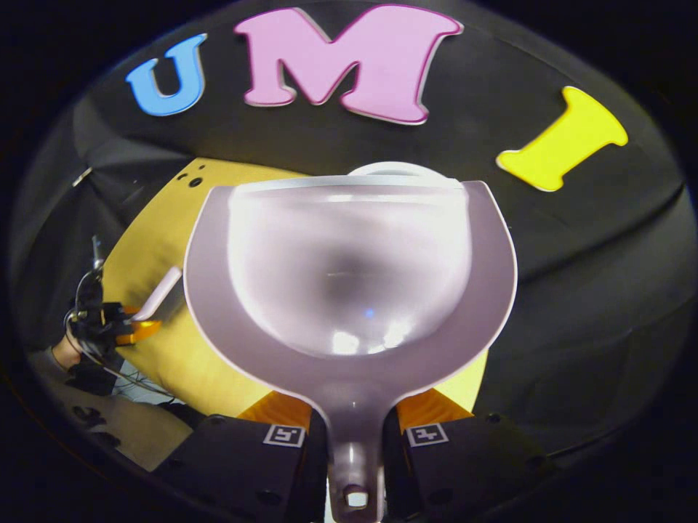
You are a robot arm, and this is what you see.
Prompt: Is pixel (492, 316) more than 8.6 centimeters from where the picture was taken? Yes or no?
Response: Yes

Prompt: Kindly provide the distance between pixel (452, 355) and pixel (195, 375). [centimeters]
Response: 50.3 centimeters

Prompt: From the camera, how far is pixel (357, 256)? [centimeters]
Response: 16.2 centimeters

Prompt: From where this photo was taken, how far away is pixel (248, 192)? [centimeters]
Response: 16.1 centimeters

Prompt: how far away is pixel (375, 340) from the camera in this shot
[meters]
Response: 0.144 meters

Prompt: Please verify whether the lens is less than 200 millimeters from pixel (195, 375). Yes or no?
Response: No

